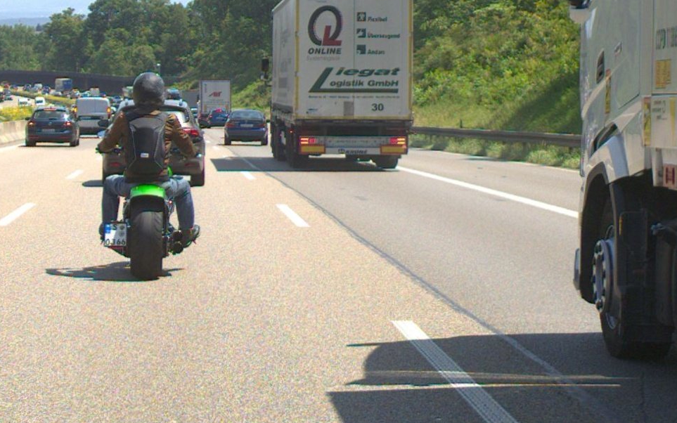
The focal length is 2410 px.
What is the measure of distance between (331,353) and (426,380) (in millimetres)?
1386

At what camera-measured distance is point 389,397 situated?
11.8 metres

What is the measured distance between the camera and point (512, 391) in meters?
12.3

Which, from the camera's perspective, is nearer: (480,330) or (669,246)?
(669,246)

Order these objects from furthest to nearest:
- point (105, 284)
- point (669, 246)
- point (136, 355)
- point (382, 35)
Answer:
1. point (382, 35)
2. point (105, 284)
3. point (136, 355)
4. point (669, 246)

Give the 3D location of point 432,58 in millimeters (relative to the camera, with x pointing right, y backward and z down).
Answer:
(1991, -51242, -3226)

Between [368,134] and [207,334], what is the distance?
36.8 m

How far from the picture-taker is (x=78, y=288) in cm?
1821

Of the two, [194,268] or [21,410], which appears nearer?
[21,410]

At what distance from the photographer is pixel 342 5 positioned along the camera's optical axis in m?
51.4

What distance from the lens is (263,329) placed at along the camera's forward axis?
604 inches

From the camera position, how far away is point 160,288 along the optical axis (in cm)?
1826

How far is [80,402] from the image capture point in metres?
11.7

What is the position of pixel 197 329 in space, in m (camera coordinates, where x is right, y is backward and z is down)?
(-0.89, -15.25, 0.74)

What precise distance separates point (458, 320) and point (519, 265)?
5492 mm

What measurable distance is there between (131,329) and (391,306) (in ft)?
8.61

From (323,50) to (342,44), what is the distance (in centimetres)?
54

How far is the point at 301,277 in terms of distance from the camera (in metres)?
19.7

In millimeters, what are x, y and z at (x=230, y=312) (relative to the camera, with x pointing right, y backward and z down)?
(-737, -16377, 682)

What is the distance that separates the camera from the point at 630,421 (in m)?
11.3

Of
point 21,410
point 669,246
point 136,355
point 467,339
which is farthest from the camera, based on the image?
point 467,339

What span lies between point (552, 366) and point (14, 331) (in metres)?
3.56

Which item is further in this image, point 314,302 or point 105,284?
point 105,284
